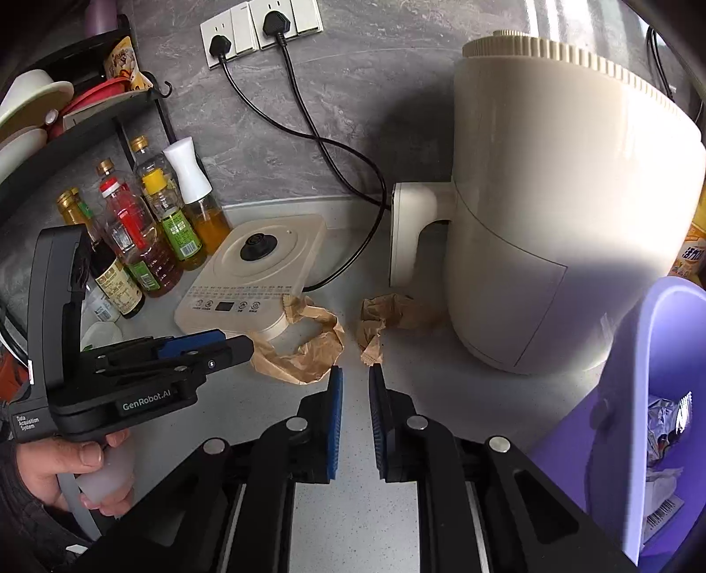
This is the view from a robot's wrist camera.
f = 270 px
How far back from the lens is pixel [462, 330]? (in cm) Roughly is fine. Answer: Roughly 22 cm.
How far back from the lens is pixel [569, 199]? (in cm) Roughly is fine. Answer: Roughly 9 cm.
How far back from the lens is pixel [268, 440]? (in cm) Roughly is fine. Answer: Roughly 7 cm.
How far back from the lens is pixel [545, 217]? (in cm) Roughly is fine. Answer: Roughly 11 cm.
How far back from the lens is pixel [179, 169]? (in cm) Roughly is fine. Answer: Roughly 31 cm.
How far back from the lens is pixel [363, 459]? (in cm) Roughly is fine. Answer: Roughly 19 cm.
